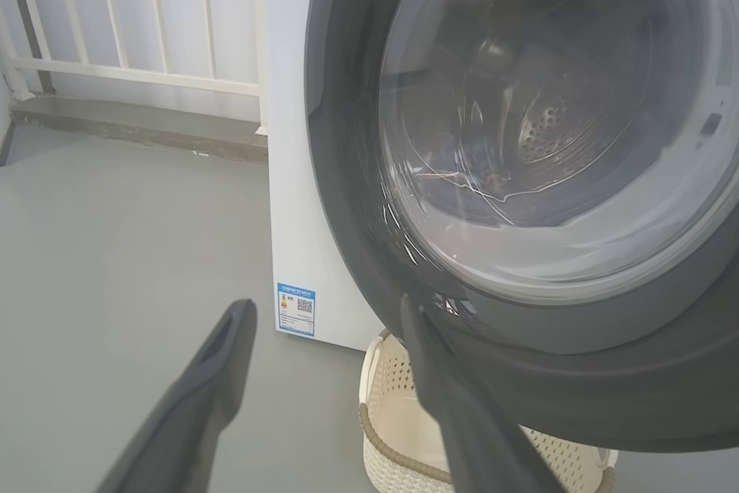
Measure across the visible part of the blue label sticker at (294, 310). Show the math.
True span ~ 7.1 cm
Opposite edges: (277, 310), (315, 310)
Span in pixels = 315 - 277 = 38 px
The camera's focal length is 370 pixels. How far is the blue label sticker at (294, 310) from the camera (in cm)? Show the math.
Distance = focal length * true span / span in pixels = 370 * 7.1 / 38 = 69.1 cm
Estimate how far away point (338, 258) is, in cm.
57.7
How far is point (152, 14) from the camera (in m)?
1.223
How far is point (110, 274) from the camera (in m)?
0.842
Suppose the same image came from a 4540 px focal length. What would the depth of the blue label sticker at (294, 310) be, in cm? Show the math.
Distance = focal length * true span / span in pixels = 4540 * 7.1 / 38 = 848.3 cm
